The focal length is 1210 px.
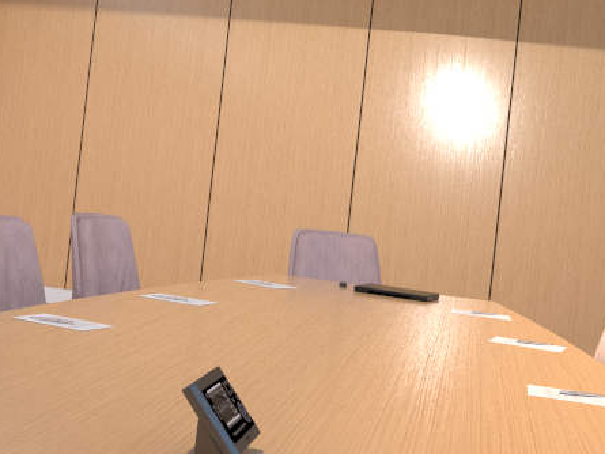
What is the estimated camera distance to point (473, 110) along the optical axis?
8.98 m

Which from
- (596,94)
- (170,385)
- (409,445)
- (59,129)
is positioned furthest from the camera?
(59,129)

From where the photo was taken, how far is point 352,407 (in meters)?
2.57

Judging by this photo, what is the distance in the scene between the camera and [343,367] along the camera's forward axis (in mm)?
3091

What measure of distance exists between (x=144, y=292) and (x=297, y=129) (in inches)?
199

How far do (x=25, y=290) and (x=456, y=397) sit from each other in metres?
2.10

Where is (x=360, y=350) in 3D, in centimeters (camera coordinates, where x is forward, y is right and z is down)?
(346, 16, 35)

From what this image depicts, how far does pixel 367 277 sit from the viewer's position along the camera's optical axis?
6283mm

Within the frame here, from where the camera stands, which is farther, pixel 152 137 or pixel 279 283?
pixel 152 137

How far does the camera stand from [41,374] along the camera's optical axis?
250 cm

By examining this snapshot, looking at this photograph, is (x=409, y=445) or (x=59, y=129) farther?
(x=59, y=129)

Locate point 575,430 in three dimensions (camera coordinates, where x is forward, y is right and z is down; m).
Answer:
(2.63, 0.57, 0.43)

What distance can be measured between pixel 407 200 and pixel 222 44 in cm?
186

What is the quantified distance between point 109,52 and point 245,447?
7.81 m

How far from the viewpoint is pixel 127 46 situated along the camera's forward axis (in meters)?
9.35

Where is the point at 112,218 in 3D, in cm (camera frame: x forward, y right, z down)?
(537, -85, -4)

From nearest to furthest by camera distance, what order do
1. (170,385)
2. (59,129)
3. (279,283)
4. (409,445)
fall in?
(409,445)
(170,385)
(279,283)
(59,129)

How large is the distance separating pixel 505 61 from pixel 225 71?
83.0 inches

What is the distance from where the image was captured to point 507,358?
3.67 meters

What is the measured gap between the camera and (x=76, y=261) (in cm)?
503

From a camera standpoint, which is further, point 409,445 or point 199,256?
point 199,256

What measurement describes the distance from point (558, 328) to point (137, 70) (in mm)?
3712

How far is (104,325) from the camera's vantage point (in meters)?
3.31
